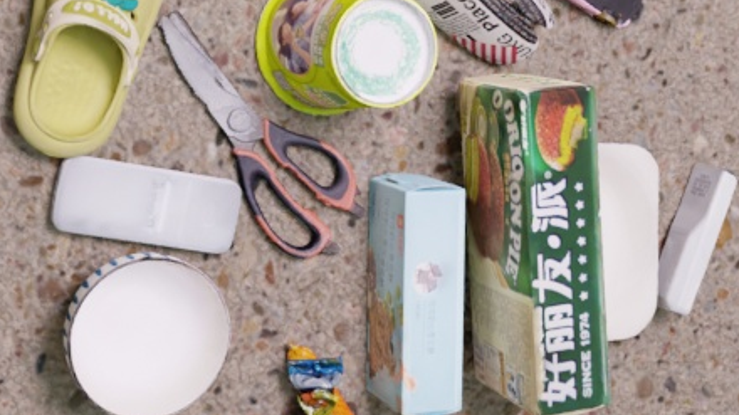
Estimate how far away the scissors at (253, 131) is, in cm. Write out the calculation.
Edges: (175, 11), (301, 258)
Real size across the view ≈ 20.7 cm
Size in the image = √((301 - 175)² + (258 - 11)²) = 277 px
Focal length ≈ 1540 px
Distance = focal length × real size / size in the image = 1540 × 20.7 / 277 = 115.1 cm
